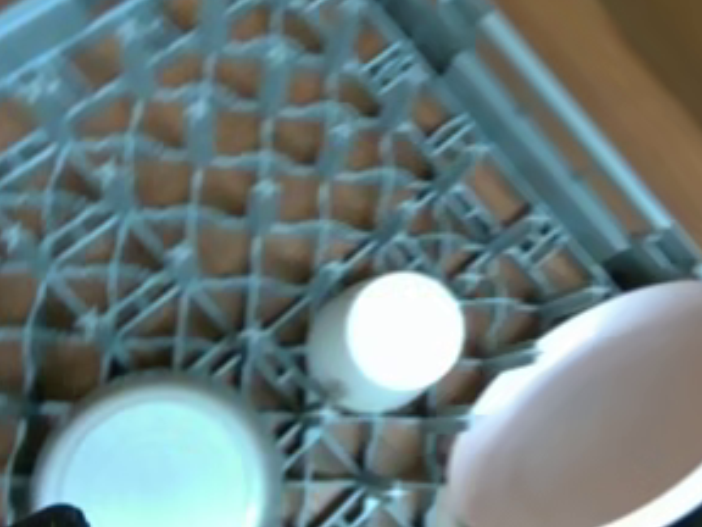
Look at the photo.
Operator: Tell me how far into the scene the spot at pixel x=486, y=230 sits, measured from the camera. Report lengths in centimetres. No need to be exact. Format: JSON
Robot: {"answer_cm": 51}
Operator: If I'm looking through this camera, how far away is the spot at pixel x=218, y=115 (centimetres)? No need to be exact. Format: JSON
Robot: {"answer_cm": 51}
Operator: From the camera, how far is the spot at pixel x=154, y=96 (centimetres)? No need to be exact. Format: JSON
Robot: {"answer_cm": 50}
